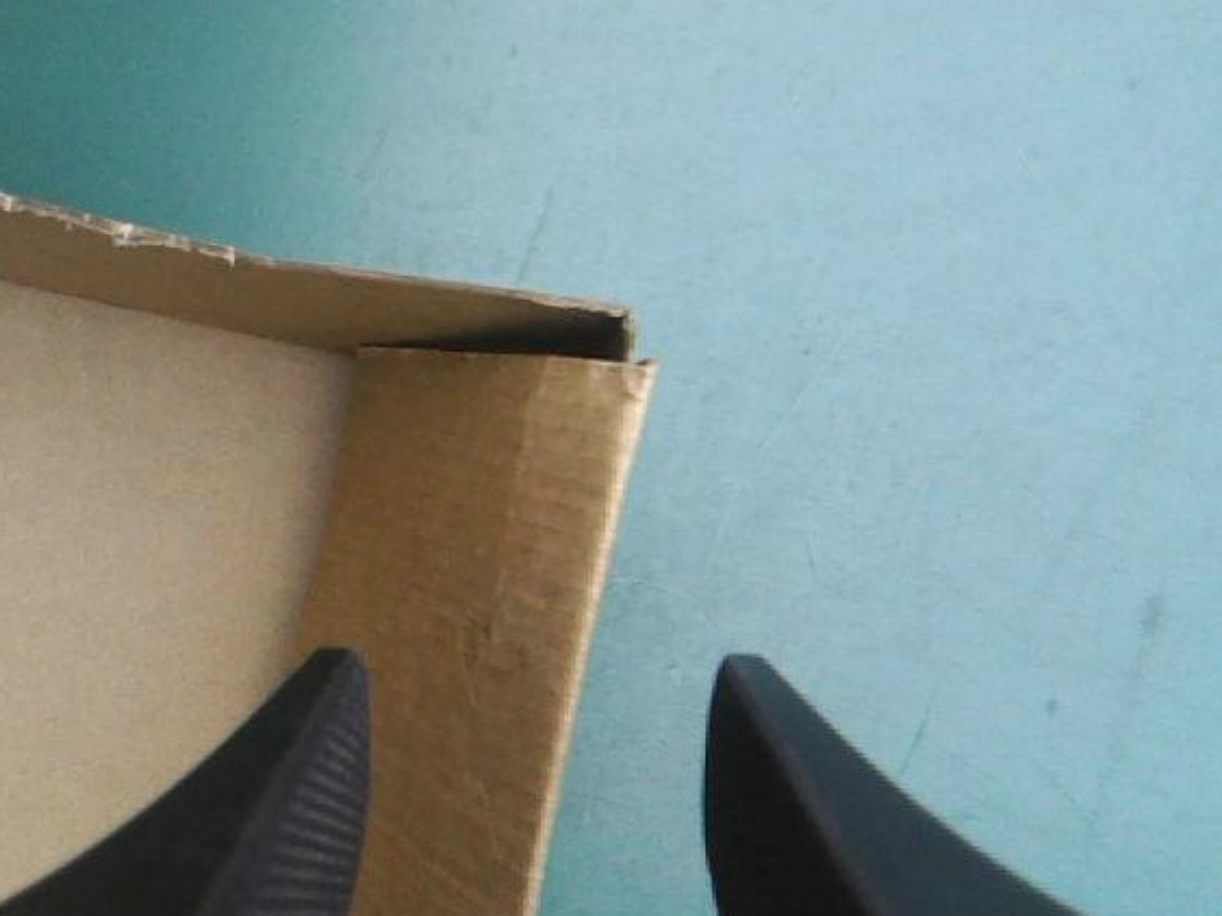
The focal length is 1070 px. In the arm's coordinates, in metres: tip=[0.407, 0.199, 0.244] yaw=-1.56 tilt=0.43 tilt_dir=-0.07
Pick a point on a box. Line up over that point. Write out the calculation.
Box: pixel (487, 539)
Spot straight below the gripper: (517, 655)
Offset right in the image ≈ -0.006 m
Offset up in the image ≈ 0.020 m
Image right, in the arm's axes = (cos(yaw), sin(yaw)) = (cos(-1.56), sin(-1.56)) = (0.011, -1.000)
Image up, in the arm's axes = (-sin(yaw), cos(yaw)) = (1.000, 0.011)
Move = offset right * image right + offset up * image up = -0.006 * (0.011, -1.000) + 0.020 * (1.000, 0.011) = (0.020, 0.006) m
Target = tip + move = (0.407, 0.199) + (0.020, 0.006) = (0.427, 0.205) m
Distance to move = sqrt(0.020^2 + 0.006^2) = 0.021 m
Lined up to begin with (within 0.02 m)? 0.021 >= 0.02, so no
